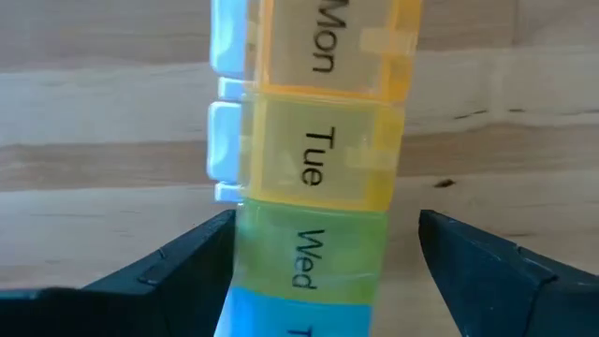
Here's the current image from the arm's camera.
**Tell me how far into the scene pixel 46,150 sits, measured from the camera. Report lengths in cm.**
Around 11.4 centimeters.

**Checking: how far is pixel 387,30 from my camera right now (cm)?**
7.6 centimeters, roughly.

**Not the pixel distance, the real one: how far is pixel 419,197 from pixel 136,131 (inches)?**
Approximately 4.3 inches.

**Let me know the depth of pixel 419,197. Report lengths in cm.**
Looks like 11.4 centimeters.

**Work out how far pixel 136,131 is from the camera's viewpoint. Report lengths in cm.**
It's about 11.2 centimeters away.

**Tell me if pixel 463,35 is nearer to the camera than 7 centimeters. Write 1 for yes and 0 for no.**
0

